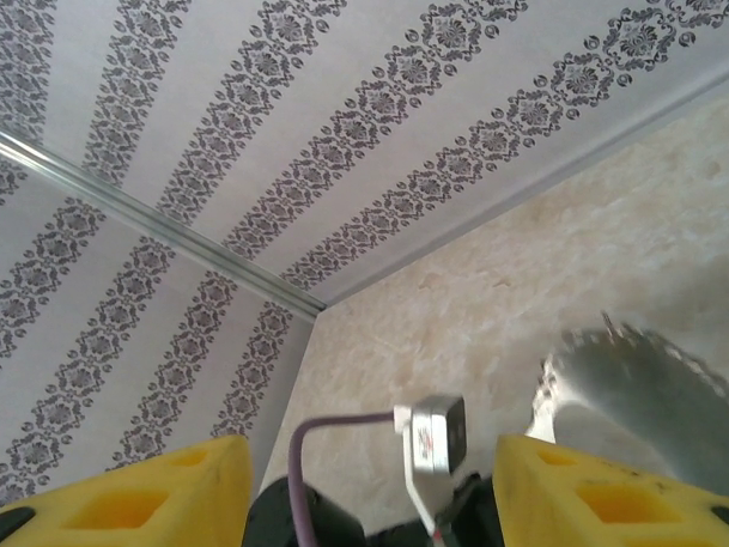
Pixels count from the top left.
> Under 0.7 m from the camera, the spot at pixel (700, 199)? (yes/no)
yes
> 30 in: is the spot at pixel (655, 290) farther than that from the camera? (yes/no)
no
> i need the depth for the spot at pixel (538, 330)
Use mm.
465 mm
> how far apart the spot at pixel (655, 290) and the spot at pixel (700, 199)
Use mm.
87 mm
